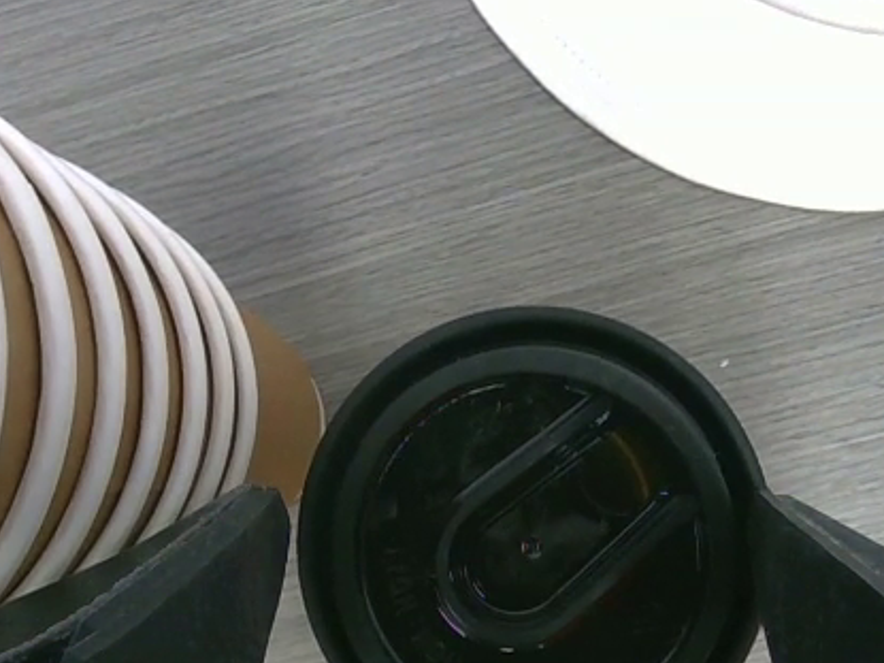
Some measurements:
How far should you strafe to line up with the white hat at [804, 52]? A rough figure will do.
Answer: Lining my fingers up with the white hat at [804, 52] takes a sideways move of 3 inches to the right.
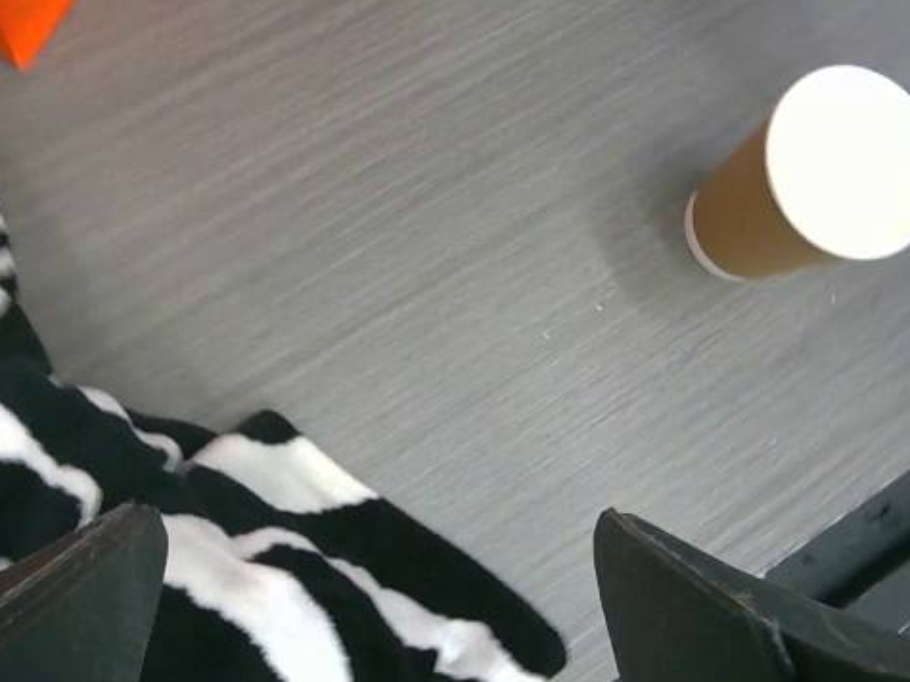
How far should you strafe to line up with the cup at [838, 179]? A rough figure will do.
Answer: Lining my fingers up with the cup at [838, 179] takes a sideways move of 8 inches to the right.
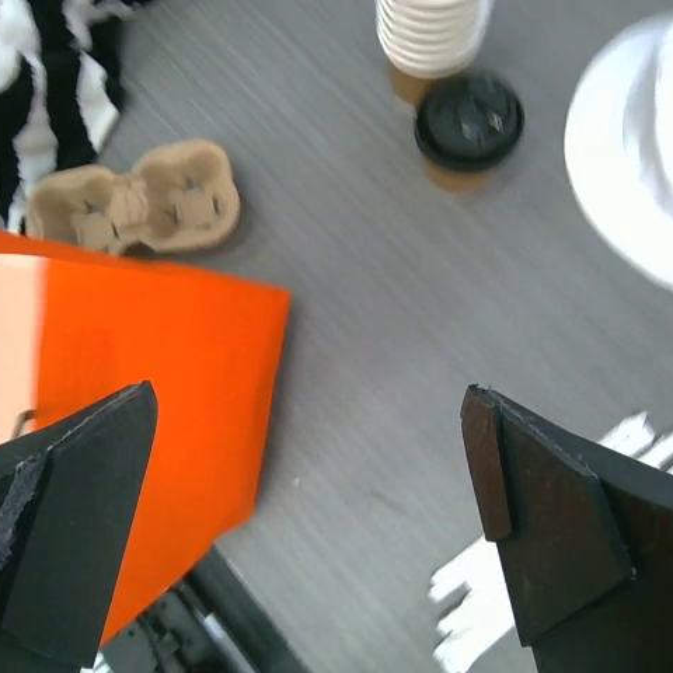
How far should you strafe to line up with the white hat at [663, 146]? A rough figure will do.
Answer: Lining my fingers up with the white hat at [663, 146] takes a sideways move of 11 inches to the right.
